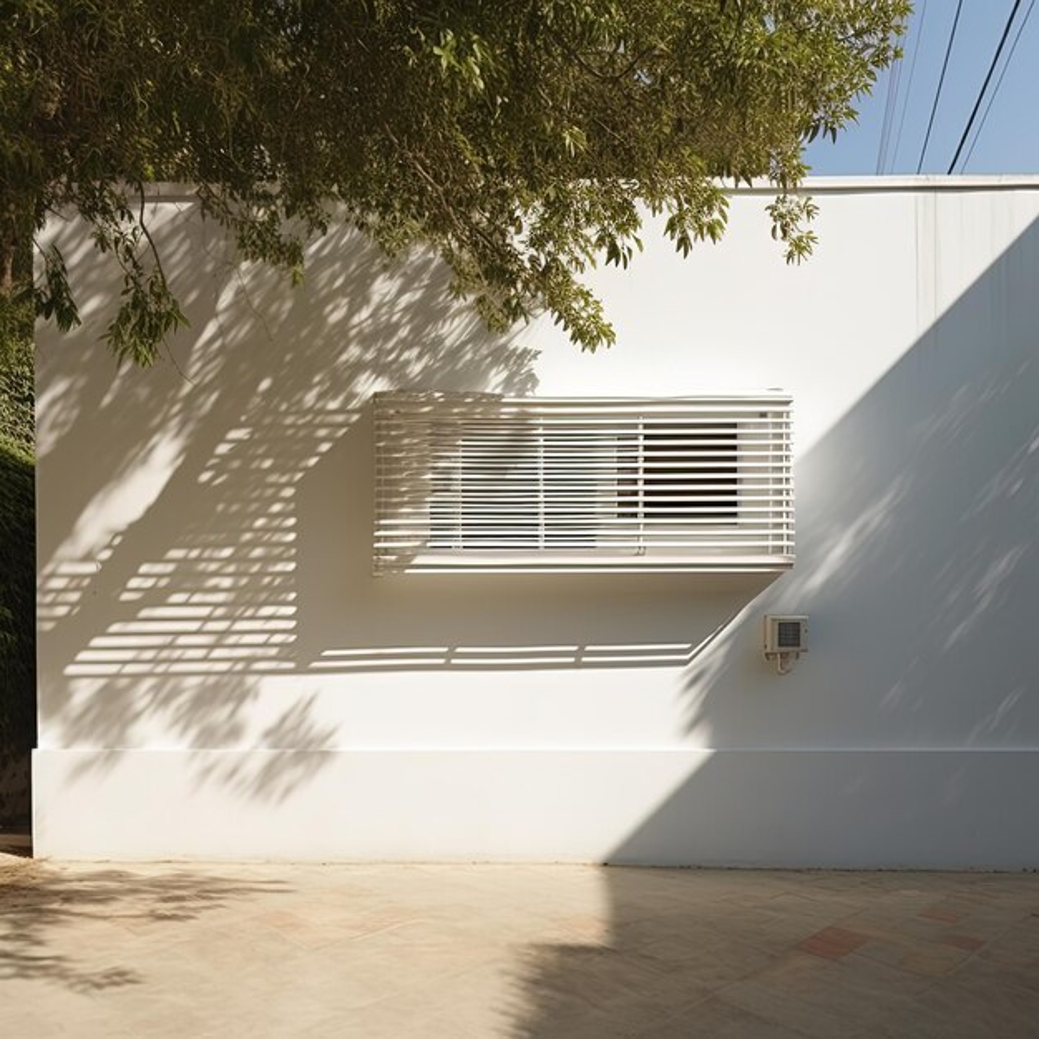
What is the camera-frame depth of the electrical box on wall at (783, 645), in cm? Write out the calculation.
Edge pixels: (785, 615), (785, 674)
True size across the line of sight ≈ 31.0 cm
Size in the image = 674 - 615 = 59 px
Focal length ≈ 980 px
Distance = focal length * true size / size in the image = 980 * 31.0 / 59 = 514.9 cm
